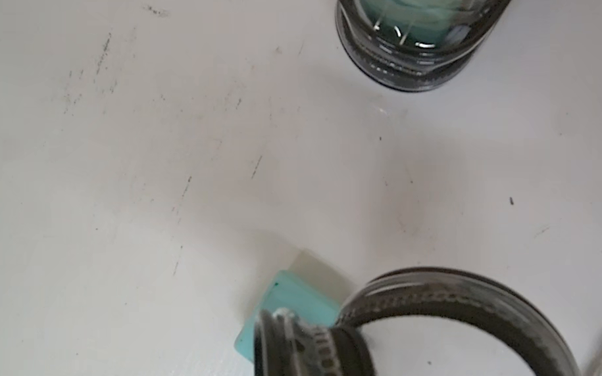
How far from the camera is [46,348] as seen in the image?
219mm

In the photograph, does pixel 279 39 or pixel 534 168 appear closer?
pixel 534 168

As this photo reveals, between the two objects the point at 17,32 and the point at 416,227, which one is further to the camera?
the point at 17,32

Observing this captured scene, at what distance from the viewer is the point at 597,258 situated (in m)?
0.195

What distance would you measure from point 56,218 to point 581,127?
0.259 meters

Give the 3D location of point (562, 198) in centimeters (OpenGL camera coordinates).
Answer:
(12.1, -0.6, -20.1)

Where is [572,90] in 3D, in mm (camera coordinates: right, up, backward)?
(127, 41, -209)

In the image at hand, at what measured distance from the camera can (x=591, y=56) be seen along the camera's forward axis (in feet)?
0.691

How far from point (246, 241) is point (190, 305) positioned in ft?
0.134

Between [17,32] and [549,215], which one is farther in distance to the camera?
[17,32]

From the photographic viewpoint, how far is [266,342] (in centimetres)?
7.1

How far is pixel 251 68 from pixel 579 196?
16.6 centimetres

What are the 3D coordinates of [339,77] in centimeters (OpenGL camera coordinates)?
(1.9, 4.8, -22.3)

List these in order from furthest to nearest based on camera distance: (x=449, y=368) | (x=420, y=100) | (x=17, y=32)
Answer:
(x=17, y=32), (x=420, y=100), (x=449, y=368)

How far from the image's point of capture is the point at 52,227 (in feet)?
0.749

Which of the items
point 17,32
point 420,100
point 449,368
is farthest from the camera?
point 17,32

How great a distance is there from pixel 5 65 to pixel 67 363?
0.148 meters

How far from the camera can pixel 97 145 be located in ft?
0.763

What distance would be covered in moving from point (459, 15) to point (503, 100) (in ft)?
0.156

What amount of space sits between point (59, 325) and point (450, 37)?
0.732 ft

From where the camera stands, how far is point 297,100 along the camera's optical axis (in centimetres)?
22.4

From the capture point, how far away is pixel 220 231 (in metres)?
0.218

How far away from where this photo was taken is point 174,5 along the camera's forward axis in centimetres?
23.9
